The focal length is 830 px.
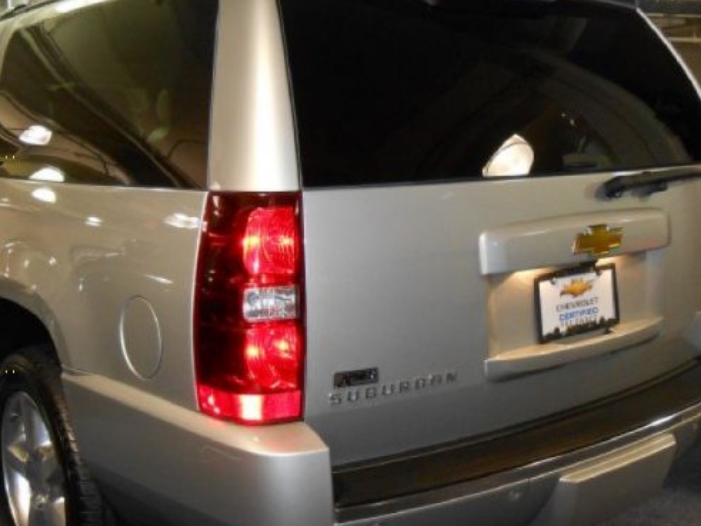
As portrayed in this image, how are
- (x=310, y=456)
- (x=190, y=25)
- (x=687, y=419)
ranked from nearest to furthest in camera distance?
1. (x=310, y=456)
2. (x=190, y=25)
3. (x=687, y=419)

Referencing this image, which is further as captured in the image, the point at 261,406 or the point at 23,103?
the point at 23,103

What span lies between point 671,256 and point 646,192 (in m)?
0.22

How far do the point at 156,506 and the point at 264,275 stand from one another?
2.02ft

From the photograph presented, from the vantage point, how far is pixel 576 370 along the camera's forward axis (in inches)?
83.4

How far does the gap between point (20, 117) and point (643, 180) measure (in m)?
1.71

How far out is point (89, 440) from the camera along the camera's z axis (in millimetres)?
1954

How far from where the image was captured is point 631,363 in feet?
7.48

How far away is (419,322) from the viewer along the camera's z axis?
1774 mm

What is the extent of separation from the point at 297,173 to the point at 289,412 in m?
0.47

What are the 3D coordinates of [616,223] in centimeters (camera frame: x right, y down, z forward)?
(65, -9, 211)

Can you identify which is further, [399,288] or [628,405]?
[628,405]

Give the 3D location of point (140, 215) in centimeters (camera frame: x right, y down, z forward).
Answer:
(-46, -11, 181)

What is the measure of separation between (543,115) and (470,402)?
73cm

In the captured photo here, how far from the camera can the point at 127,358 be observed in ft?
5.96

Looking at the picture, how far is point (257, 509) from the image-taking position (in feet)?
5.18

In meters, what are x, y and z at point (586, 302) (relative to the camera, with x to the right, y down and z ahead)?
(0.57, 0.10, 2.07)

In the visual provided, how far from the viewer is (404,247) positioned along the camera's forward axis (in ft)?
5.72

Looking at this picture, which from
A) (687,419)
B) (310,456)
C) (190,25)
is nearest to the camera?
(310,456)

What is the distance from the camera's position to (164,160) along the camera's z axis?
181 centimetres

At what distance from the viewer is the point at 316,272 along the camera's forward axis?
1.64 metres

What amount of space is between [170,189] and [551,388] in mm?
1040

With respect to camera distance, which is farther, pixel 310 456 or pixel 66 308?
pixel 66 308
